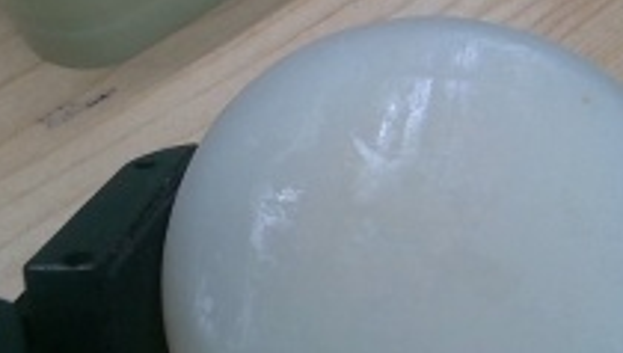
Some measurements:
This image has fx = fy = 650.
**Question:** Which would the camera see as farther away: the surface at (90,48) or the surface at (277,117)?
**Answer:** surface at (90,48)

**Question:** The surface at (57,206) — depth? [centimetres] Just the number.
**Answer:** 14.9

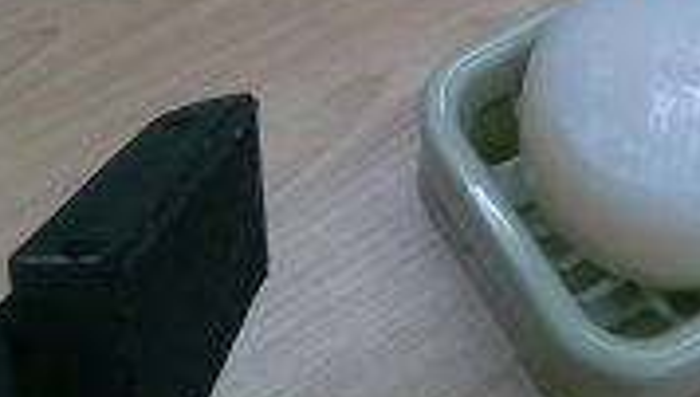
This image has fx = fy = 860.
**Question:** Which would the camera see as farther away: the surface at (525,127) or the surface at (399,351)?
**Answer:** surface at (399,351)

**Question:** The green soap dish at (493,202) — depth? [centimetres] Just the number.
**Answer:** 17.2

